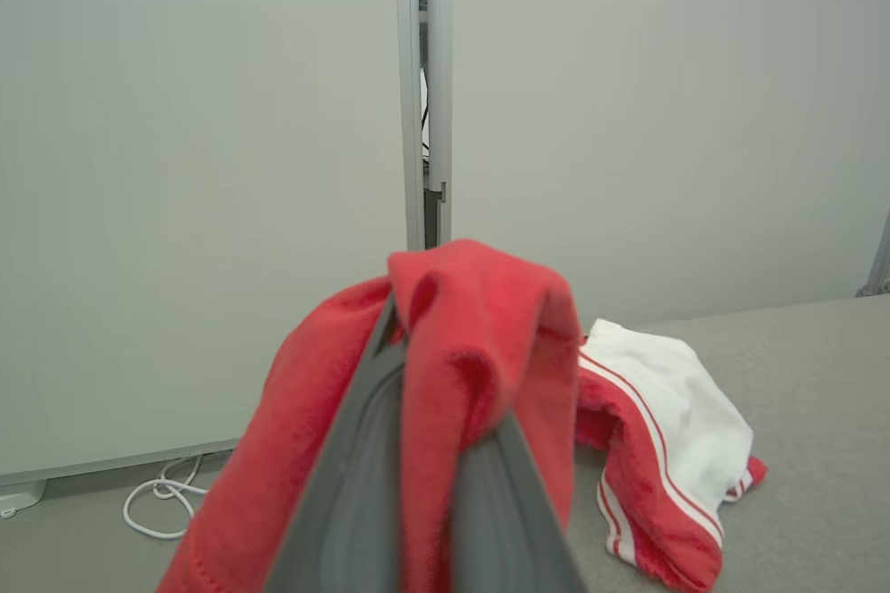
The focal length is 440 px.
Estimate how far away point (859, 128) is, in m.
0.86
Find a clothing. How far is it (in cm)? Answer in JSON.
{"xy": [658, 416], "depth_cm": 26.3}
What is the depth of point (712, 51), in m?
0.73
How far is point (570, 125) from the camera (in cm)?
71.8
